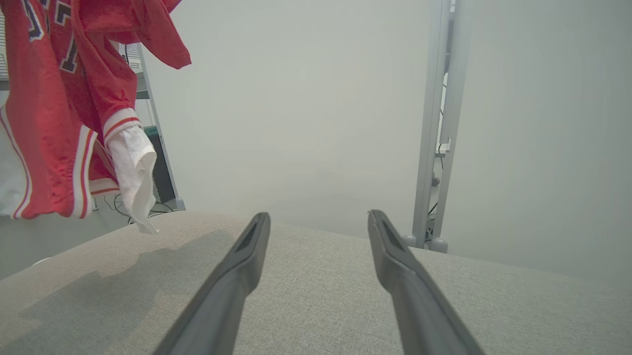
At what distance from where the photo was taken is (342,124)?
0.643m

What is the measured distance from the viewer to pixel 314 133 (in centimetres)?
68.5

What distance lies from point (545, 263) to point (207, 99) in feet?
3.404

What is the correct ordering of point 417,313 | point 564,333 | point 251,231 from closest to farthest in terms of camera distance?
point 417,313 < point 251,231 < point 564,333

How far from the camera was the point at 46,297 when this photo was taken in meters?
0.313

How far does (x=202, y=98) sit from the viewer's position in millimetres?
822

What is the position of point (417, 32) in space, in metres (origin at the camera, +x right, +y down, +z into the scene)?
(0.215, -0.346, 0.512)

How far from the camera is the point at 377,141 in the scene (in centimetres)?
61.8

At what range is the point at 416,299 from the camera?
67mm

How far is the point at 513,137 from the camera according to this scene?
19.36 inches

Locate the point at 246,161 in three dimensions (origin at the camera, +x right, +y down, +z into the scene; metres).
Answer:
(-0.238, -0.113, 0.825)

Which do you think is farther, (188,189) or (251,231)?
(188,189)

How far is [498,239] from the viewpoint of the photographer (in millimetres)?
561

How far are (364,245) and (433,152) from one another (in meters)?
0.332

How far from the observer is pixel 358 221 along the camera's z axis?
708 millimetres

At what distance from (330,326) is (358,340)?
3.1 centimetres

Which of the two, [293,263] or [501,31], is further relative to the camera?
[501,31]

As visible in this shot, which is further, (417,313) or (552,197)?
(552,197)

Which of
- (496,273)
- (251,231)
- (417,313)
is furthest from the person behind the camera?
(496,273)

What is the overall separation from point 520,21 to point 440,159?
0.953 feet

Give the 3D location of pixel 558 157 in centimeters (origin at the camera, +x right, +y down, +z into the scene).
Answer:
(47.5, -7.4, 46.5)

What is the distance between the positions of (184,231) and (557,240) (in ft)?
2.555

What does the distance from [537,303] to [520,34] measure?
484 millimetres
